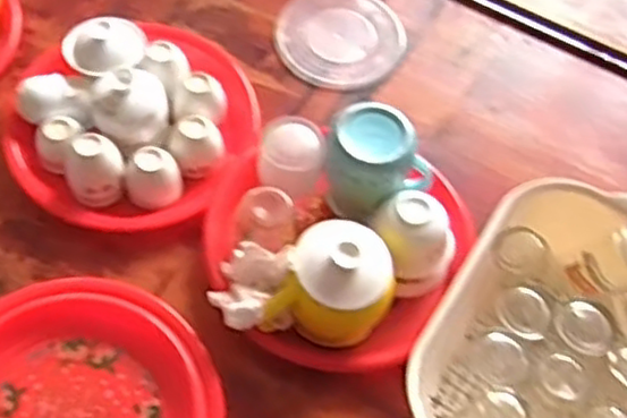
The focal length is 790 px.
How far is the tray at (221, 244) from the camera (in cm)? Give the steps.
Opposite edges: (201, 240), (475, 240)
Physical span ~ 24.9 cm
Apparent span = 475 - 201 = 274 px
Depth = focal length * physical span / apparent span = 790 * 24.9 / 274 = 71.8 cm
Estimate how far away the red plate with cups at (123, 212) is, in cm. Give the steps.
Opposite edges: (3, 126), (260, 126)
Physical span ~ 26.4 cm
Apparent span = 260 - 3 = 257 px
Depth = focal length * physical span / apparent span = 790 * 26.4 / 257 = 81.2 cm
